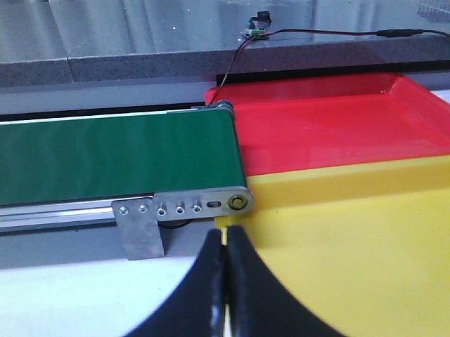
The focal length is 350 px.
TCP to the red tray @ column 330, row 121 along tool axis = 0.407 m
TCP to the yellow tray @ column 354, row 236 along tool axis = 0.178 m
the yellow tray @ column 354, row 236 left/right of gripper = right
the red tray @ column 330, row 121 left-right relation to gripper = right
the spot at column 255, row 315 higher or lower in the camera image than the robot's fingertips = lower
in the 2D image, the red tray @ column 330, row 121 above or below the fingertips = above
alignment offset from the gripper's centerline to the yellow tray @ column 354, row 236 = right 0.116 m, then down 0.107 m
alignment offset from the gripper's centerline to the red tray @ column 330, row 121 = right 0.154 m, then down 0.055 m
